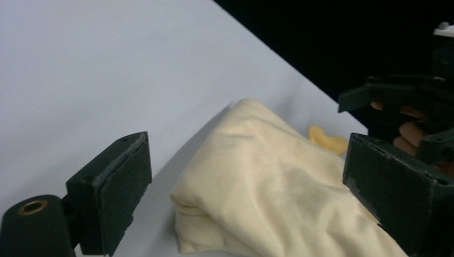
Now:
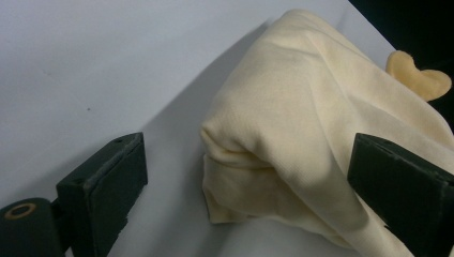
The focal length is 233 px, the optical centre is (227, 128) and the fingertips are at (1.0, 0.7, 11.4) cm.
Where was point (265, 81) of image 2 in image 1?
[208, 163]
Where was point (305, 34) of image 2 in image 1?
[246, 123]
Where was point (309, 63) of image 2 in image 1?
[244, 145]
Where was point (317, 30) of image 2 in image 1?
[256, 117]
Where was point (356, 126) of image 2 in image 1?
[276, 183]
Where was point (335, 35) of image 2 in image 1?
[271, 118]
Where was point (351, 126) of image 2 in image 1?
[272, 184]
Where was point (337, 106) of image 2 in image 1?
[263, 171]
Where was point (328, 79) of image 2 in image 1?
[257, 154]
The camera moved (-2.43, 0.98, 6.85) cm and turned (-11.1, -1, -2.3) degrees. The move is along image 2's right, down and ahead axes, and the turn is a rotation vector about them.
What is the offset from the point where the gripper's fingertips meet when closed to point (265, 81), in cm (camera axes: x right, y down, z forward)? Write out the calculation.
Same point in image 1: (208, 163)
Lens distortion: small
Without the rotation = (208, 163) rotated by (11.1, 1, 2.3) degrees = (212, 117)
Parallax in x = 212 - 265 = -53 px
Pixels from centre = 212 - 227 = -15 px
Depth = (focal length × move right - pixels from centre × move ahead) / parallax = (233 × (-2.43) - (-15) × 6.85) / (-53) = (-566.19 - (-102.75)) / (-53) = -463.44 / (-53) = 8.7 cm
Right of the camera = (x - centre x) × depth / focal length = (265 - 227) × 8.7 / 233 = 1.4 cm
Down from the camera = (y - centre y) × depth / focal length = (81 - 128) × 8.7 / 233 = -1.8 cm
From the fingertips = (right, down, depth) - fingertips = (1.4, -1.8, 8.7) - (1.0, 0.7, 11.4) = (0.4, -2.5, -2.7) cm
Between the fingers? no
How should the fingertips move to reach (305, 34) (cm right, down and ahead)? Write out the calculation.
Same point in image 1: (246, 123)
Lens distortion: small
Without the rotation = (246, 123) rotated by (11.1, 1, 2.3) degrees = (252, 78)
Parallax in x = 252 - 305 = -53 px
Pixels from centre = 252 - 227 = 25 px
Depth = (focal length × move right - pixels from centre × move ahead) / parallax = (233 × (-2.43) - 25 × 6.85) / (-53) = (-566.19 - 171.25) / (-53) = -737.44 / (-53) = 13.9 cm
Right of the camera = (x - centre x) × depth / focal length = (305 - 227) × 13.9 / 233 = 4.7 cm
Down from the camera = (y - centre y) × depth / focal length = (34 - 128) × 13.9 / 233 = -5.6 cm
From the fingertips = (right, down, depth) - fingertips = (4.7, -5.6, 13.9) - (1.0, 0.7, 11.4) = (3.7, -6.3, 2.5) cm
Between the fingers? no
